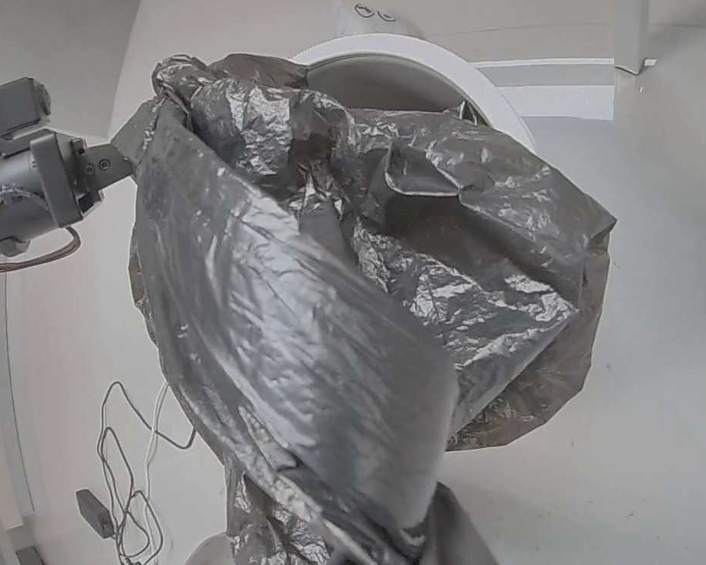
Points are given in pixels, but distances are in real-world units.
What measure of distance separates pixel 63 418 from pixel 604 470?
166.3 centimetres

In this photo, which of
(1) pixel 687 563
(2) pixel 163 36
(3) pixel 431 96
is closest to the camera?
(3) pixel 431 96

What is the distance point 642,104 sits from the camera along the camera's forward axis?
0.296 metres

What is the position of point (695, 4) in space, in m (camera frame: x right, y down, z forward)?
(0.330, -0.280, 0.250)

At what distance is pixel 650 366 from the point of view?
30.3cm

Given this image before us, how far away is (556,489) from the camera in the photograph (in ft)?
1.171

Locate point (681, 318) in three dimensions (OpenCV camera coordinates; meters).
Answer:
(0.296, 0.035, 0.286)

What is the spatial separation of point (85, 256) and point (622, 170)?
1258 mm

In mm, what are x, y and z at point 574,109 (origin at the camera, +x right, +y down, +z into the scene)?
(216, -174, 335)

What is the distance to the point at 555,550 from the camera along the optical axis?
35.5 centimetres

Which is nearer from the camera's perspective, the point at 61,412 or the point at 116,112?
the point at 116,112

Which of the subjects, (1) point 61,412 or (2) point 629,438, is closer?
(2) point 629,438

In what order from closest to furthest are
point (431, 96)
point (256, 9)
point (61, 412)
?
point (431, 96) < point (256, 9) < point (61, 412)

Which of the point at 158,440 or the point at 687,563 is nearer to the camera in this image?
the point at 687,563

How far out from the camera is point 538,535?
0.366 meters

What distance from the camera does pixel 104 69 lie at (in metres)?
0.906

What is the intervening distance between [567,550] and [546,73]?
0.518 meters

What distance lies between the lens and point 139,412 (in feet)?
2.857

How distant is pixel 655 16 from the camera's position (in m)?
0.277

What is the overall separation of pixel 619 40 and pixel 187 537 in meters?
1.153

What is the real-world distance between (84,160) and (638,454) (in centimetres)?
51.4

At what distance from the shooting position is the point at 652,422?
0.989 ft

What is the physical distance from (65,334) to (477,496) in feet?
4.415
